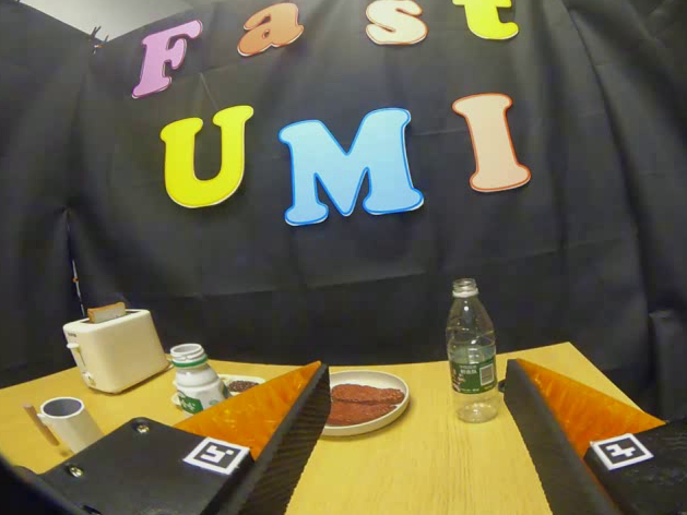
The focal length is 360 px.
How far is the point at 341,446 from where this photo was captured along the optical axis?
1.369 feet

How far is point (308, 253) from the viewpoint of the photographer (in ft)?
2.994

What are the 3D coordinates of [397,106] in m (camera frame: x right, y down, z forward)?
(0.127, -0.455, 0.858)

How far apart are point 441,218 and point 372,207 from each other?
17.2 centimetres

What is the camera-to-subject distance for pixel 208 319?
3.238 feet

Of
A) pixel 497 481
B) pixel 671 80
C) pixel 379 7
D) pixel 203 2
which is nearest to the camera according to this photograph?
pixel 497 481

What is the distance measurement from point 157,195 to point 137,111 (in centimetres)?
41.7

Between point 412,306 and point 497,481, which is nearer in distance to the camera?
point 497,481

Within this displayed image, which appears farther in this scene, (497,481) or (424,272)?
(424,272)

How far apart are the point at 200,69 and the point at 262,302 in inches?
35.66

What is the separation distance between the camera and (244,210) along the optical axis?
95.4 cm

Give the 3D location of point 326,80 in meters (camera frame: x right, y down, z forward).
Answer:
(-0.073, -0.567, 0.900)

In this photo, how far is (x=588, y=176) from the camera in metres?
0.710

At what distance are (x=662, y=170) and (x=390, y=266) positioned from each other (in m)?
0.721

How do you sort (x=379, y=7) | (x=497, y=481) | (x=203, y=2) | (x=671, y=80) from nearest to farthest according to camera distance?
1. (x=497, y=481)
2. (x=671, y=80)
3. (x=379, y=7)
4. (x=203, y=2)

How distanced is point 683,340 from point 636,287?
0.205 meters

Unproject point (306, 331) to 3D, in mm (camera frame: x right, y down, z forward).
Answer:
(-102, 220, 920)

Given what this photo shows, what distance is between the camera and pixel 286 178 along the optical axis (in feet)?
3.031

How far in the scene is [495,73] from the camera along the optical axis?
79.6 centimetres

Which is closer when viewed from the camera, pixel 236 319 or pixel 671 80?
pixel 671 80

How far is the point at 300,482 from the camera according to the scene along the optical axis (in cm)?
34.0

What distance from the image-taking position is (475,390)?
15.88 inches

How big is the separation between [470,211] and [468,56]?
523 millimetres
